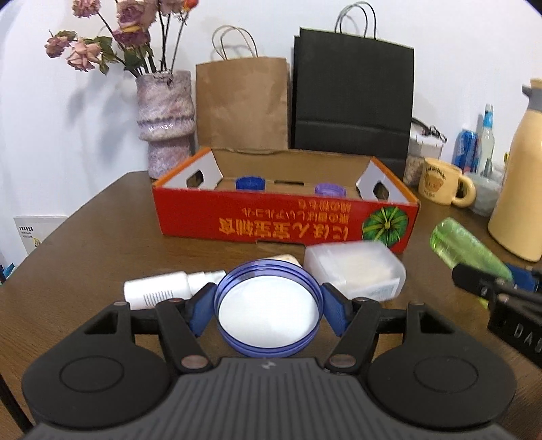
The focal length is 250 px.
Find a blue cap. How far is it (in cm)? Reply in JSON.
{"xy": [250, 183], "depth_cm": 44.8}
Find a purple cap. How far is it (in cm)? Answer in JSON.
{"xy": [330, 189], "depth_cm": 42.9}
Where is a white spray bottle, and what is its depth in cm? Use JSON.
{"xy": [159, 292], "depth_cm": 20.2}
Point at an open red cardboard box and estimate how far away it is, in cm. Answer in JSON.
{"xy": [284, 219], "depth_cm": 29.2}
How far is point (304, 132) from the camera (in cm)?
48.0
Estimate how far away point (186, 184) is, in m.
0.380
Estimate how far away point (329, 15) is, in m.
0.435
